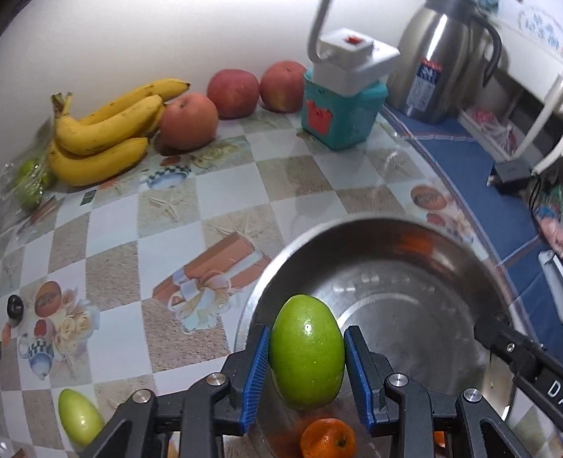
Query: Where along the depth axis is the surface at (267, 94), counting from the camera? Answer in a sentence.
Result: The surface at (267, 94) is at a depth of 32.6 cm.
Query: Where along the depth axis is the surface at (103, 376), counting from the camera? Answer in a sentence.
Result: The surface at (103, 376) is at a depth of 14.7 cm.
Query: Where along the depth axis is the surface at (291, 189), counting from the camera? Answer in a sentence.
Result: The surface at (291, 189) is at a depth of 25.4 cm.
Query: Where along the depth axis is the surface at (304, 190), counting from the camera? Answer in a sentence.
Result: The surface at (304, 190) is at a depth of 25.4 cm.
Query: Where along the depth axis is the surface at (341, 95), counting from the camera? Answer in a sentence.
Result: The surface at (341, 95) is at a depth of 23.1 cm.
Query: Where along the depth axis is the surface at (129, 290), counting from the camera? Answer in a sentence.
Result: The surface at (129, 290) is at a depth of 19.1 cm.
